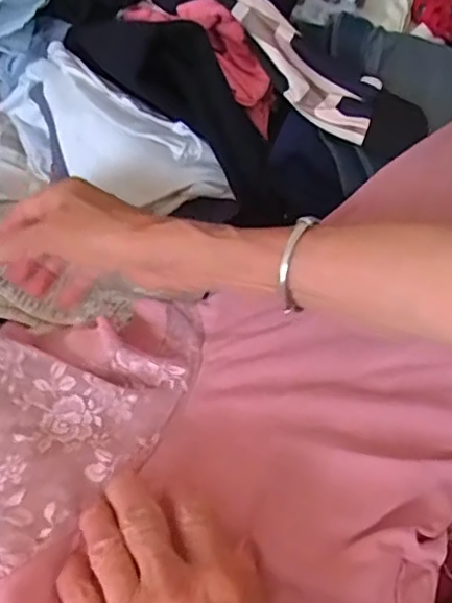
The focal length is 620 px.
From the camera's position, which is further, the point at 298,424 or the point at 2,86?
the point at 2,86

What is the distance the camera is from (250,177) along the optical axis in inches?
17.99

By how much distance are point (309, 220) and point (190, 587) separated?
19.3 cm

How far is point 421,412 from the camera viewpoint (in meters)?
0.378

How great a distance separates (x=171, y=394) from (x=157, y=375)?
19 millimetres

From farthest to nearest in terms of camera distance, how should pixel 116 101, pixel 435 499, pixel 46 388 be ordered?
pixel 116 101 > pixel 46 388 > pixel 435 499

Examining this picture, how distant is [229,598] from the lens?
25.0 centimetres

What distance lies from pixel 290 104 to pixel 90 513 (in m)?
0.333

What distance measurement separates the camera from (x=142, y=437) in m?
0.361

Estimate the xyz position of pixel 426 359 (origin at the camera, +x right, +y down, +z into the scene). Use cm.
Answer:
(13.2, 3.8, 39.5)

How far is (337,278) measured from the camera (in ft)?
1.070

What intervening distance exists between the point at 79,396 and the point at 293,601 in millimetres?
173

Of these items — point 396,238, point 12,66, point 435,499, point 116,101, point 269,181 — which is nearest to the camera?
point 396,238

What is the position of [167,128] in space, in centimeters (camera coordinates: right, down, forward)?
(-4.3, -13.2, 47.3)

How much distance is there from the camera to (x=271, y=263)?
0.339 m

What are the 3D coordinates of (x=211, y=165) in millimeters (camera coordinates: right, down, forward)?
(-10, -105, 475)

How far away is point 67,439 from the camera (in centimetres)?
36.5

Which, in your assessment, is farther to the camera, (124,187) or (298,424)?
(124,187)

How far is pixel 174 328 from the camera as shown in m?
0.414

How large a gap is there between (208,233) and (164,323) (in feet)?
0.301

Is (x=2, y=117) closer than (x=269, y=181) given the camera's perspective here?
No

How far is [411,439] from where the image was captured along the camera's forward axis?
374 millimetres

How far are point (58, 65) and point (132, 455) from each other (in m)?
0.347
